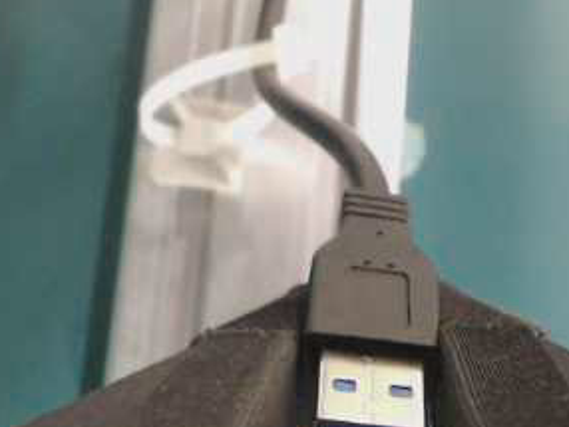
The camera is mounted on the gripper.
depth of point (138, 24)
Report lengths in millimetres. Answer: 321
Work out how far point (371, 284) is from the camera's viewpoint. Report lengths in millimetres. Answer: 148
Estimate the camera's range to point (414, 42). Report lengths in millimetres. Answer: 322
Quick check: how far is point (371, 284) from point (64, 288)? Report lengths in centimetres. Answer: 16.3
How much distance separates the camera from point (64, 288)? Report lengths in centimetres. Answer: 29.9
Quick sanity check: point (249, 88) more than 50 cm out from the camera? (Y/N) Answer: N.
